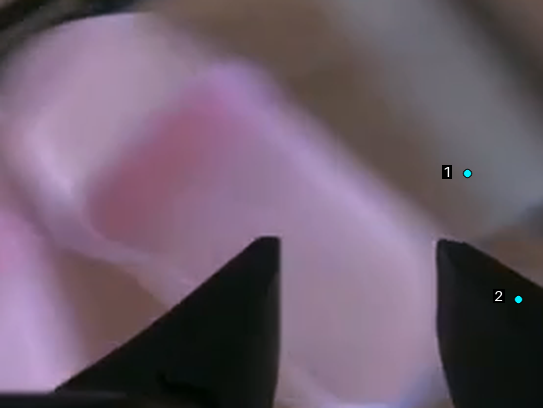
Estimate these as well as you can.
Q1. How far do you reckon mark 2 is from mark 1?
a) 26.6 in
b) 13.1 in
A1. b

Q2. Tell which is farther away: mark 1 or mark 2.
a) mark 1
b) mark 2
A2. a

